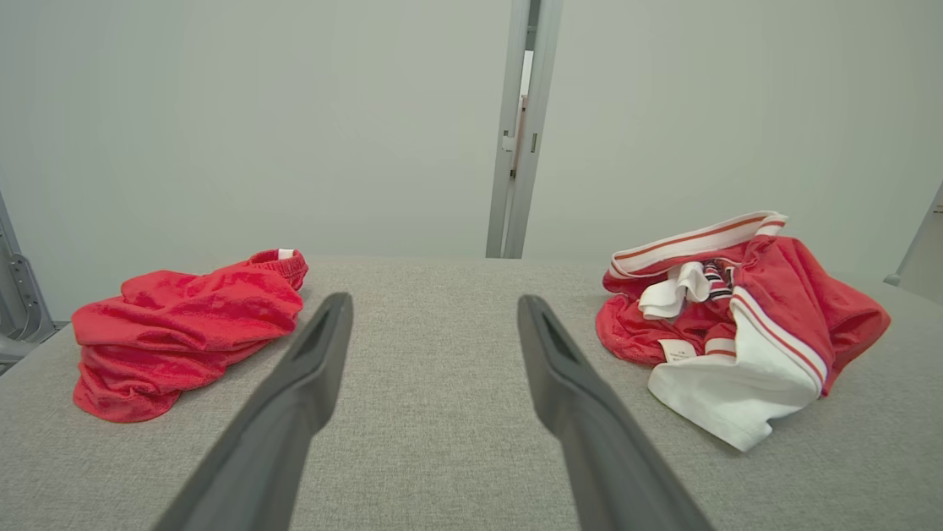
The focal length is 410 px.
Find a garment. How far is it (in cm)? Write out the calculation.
Position in the image: (716, 287)
Opposite edges: (653, 242), (816, 397)
Apparent size = √((816 - 653)² + (397 - 242)²) = 225 px
Real size ≈ 16.7 cm
Distance = focal length × real size / apparent size = 410 × 16.7 / 225 = 30.4 cm
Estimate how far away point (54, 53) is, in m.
0.691
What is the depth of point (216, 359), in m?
0.300
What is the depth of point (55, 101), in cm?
72.6
